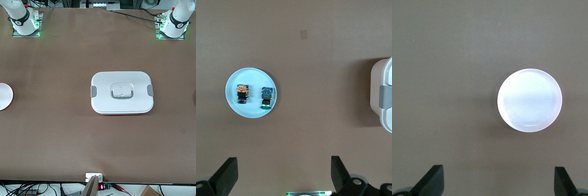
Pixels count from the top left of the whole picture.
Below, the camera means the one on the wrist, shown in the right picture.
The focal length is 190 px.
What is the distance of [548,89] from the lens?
53.2 centimetres

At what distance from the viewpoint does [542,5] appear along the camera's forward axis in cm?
49.9

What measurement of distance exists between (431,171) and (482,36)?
0.448m

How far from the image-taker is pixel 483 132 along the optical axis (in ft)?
1.893

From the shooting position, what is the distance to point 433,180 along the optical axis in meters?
0.133

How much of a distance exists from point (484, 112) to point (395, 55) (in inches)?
11.62

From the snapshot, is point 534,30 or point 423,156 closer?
point 534,30

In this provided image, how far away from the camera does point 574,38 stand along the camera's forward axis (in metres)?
0.504

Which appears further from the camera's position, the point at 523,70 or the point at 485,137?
the point at 485,137

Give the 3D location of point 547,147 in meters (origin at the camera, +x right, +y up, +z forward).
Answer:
(0.179, -0.154, 0.565)

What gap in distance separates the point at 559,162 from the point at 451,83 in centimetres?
40.8

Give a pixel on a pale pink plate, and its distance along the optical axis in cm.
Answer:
(529, 101), 54.4 cm

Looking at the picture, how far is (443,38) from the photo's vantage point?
21.32 inches

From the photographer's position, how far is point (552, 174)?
0.578m

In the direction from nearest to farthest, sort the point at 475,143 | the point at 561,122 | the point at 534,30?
the point at 534,30 → the point at 561,122 → the point at 475,143

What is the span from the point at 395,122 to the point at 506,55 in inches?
15.22

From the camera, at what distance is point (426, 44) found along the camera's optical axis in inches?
21.61

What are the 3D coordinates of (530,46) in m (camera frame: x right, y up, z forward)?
(0.113, 0.142, 0.520)
